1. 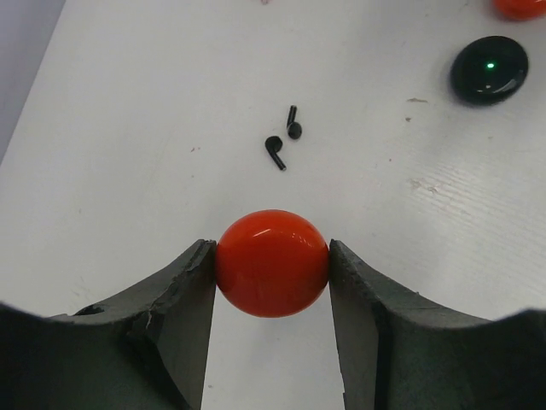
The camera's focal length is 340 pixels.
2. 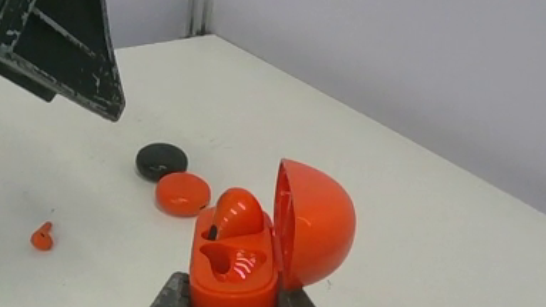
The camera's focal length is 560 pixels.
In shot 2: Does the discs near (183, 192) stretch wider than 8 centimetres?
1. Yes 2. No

2.

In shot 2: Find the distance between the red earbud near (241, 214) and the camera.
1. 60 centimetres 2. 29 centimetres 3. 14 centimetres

3.

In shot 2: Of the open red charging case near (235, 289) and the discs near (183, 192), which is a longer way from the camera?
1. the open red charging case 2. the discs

2.

